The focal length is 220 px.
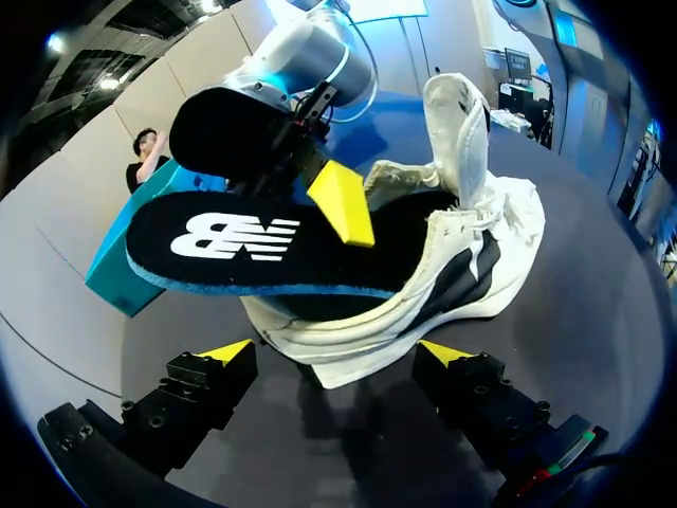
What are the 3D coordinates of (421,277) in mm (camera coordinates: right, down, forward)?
(41, 9, 102)

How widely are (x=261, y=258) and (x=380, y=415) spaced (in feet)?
0.507

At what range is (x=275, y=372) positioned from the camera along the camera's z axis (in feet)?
0.620

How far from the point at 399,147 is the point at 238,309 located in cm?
36.9

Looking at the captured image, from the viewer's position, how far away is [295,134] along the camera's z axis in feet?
0.422

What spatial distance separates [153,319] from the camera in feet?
0.948

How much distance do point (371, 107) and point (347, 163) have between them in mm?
350

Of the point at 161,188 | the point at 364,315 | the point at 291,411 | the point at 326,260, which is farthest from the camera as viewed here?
the point at 161,188

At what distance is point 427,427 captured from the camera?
0.412 feet

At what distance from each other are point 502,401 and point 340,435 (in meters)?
0.143

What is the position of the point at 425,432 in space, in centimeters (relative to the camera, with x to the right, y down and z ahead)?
(6.9, 13.2, 12.3)

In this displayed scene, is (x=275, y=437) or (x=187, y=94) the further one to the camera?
(x=187, y=94)

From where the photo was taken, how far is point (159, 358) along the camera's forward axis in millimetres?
235

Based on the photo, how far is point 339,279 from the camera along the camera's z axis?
0.281 feet

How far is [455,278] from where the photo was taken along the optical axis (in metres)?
0.121

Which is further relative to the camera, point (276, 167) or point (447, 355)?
point (276, 167)

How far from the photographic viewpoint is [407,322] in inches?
4.70

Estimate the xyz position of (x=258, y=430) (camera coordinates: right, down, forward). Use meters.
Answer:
(-0.072, 0.160, 0.155)

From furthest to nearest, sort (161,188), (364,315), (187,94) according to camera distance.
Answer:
(187,94)
(161,188)
(364,315)

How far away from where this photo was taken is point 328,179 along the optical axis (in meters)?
0.101

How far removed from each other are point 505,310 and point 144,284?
1.710 feet

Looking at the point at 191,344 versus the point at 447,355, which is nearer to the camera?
the point at 447,355

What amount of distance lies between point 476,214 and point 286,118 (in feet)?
0.455
